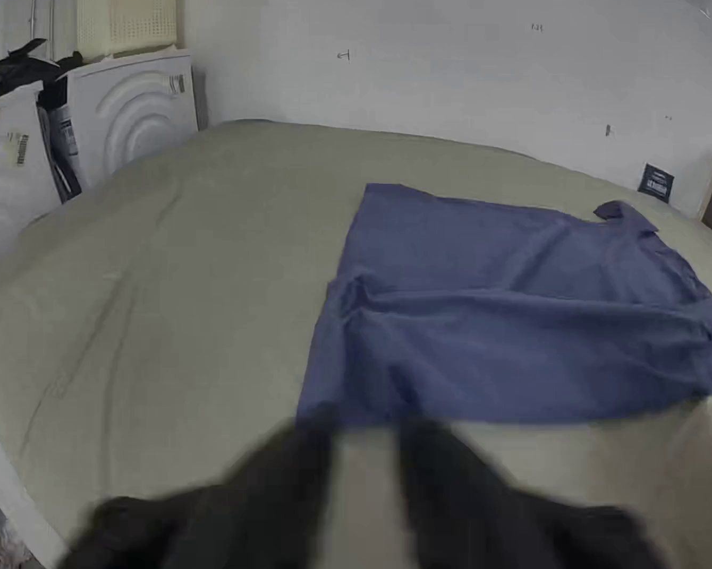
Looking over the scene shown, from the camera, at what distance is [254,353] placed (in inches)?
8.80

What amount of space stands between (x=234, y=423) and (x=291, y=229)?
246 mm

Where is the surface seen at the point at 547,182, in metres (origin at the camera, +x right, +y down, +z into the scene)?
(0.478, -0.257, 0.628)

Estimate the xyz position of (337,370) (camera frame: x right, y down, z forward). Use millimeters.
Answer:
(-12, 57, 195)

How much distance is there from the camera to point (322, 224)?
378mm

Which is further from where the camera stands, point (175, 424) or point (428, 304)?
point (428, 304)

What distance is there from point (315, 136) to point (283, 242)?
0.602 metres

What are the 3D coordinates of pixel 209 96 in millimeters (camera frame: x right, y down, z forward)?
(-642, -813, 1046)

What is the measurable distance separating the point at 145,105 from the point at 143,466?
3.550ft

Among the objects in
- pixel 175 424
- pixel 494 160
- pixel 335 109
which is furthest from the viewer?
pixel 335 109

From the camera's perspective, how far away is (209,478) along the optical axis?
147 mm

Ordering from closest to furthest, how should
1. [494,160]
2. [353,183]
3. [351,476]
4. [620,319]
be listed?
[351,476], [620,319], [353,183], [494,160]

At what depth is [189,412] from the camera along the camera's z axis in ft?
0.592

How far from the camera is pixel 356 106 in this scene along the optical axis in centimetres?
95.6

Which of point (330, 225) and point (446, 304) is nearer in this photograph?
point (446, 304)

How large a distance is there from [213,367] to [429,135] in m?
1.008

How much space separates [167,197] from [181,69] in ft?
2.674

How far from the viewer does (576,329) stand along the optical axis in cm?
21.3

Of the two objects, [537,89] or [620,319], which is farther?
[537,89]

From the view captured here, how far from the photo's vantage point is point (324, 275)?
298mm

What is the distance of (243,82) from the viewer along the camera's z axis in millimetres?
985

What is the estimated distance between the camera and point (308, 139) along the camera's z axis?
76.4 cm

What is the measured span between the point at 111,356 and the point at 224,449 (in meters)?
0.146
